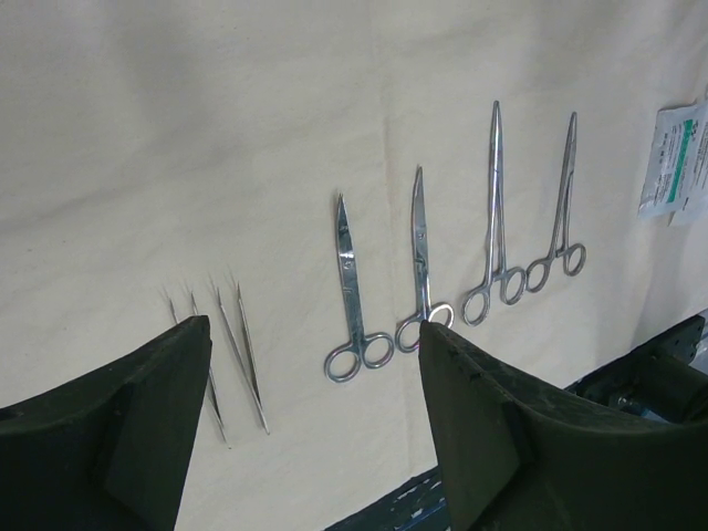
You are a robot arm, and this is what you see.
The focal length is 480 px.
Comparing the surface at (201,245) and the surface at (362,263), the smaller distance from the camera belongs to the surface at (201,245).
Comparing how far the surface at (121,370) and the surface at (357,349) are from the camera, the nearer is the surface at (121,370).
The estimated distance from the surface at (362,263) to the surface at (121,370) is 0.215 meters.
